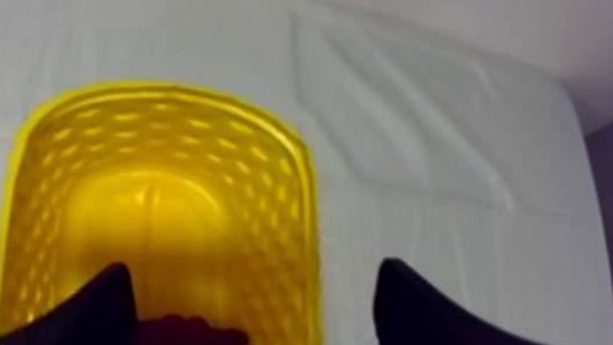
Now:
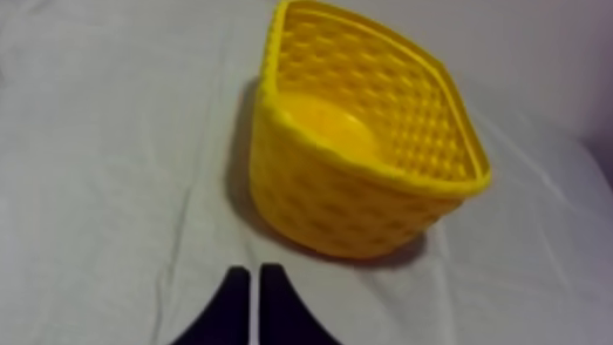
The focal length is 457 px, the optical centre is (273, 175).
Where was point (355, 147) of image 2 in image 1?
[197, 236]
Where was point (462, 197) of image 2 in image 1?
out of view
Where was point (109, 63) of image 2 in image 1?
out of view
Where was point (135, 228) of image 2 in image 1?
out of view
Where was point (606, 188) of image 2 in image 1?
[579, 157]
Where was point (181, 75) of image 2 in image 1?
out of view
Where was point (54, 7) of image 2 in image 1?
out of view
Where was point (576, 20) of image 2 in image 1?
out of view
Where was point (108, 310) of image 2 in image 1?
out of view
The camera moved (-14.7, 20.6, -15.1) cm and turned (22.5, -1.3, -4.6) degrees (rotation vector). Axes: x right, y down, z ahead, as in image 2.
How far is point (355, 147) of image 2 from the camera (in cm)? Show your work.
Match in image 1: (197, 236)
Lens distortion: small
Without the rotation = (197, 236) rotated by (-22.5, 1.3, 4.6) degrees = (185, 432)
Disparity in y = 432 - 147 = 285 px
Pixels from centre = 432 - 175 = 257 px
Depth = (focal length * move down - pixels from centre * move ahead) / disparity = (457 * 20.6 - 257 * (-15.1)) / 285 = (9414.2 - (-3880.7)) / 285 = 13294.9 / 285 = 46.6 cm
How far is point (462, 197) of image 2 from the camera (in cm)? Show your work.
Match in image 1: out of view, so can't triangulate
Depth by eye ~ 29.3 cm
